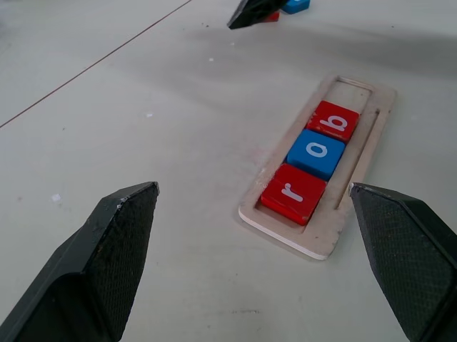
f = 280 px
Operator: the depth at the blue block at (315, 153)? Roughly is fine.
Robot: approximately 19 cm
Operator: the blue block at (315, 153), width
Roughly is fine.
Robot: approximately 3 cm
